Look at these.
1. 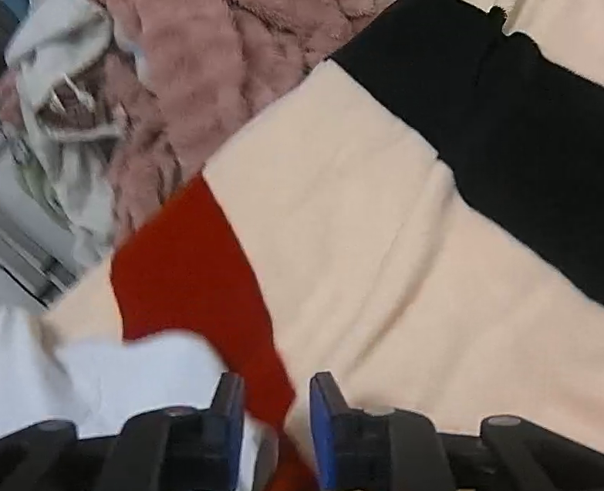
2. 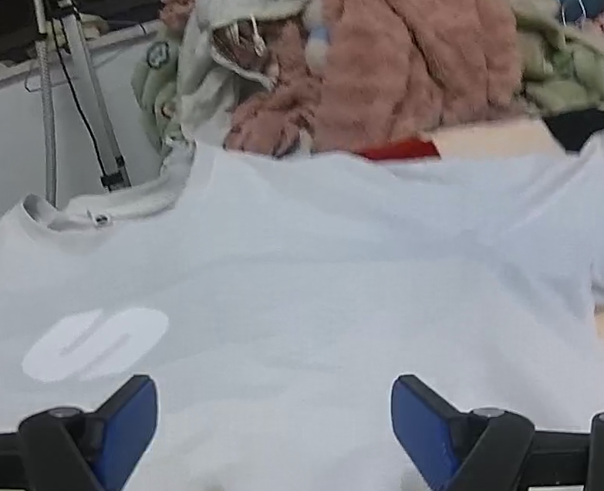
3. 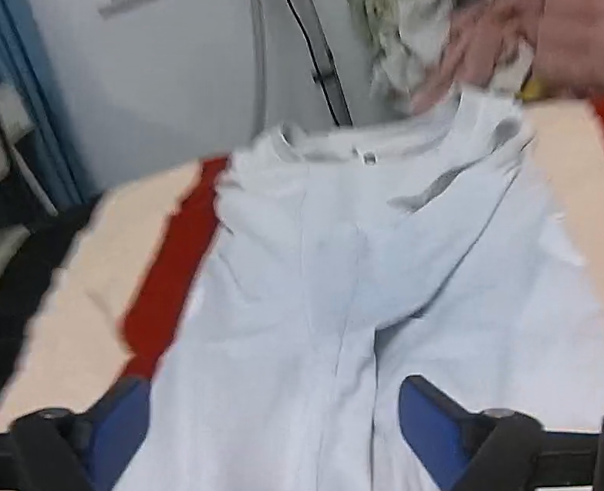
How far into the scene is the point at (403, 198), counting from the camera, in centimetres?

44.6 centimeters

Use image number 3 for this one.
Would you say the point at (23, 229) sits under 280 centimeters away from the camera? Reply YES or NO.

YES

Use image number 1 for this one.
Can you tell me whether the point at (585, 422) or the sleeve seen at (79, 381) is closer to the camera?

the point at (585, 422)

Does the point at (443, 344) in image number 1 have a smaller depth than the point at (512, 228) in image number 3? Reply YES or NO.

YES

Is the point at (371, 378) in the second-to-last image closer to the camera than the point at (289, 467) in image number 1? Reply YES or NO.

NO

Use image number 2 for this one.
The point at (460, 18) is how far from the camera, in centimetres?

103.3 centimeters

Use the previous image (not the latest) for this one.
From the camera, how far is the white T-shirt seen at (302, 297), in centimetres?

33.6 centimeters

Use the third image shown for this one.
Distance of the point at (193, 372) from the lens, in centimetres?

36.0 centimeters

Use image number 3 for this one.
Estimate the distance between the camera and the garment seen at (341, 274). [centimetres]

40.3 centimeters

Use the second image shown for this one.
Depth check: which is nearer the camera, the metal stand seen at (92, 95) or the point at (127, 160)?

the metal stand seen at (92, 95)

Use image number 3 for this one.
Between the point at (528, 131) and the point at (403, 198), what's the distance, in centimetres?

12.7 centimeters

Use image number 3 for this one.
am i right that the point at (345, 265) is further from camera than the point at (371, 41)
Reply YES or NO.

NO

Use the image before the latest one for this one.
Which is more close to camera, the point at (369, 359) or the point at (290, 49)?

the point at (369, 359)

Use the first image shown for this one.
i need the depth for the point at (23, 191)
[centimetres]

131.8 centimeters

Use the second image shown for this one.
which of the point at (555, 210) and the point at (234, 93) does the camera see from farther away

the point at (234, 93)

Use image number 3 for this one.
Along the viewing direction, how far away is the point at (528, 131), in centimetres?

45.2 centimeters

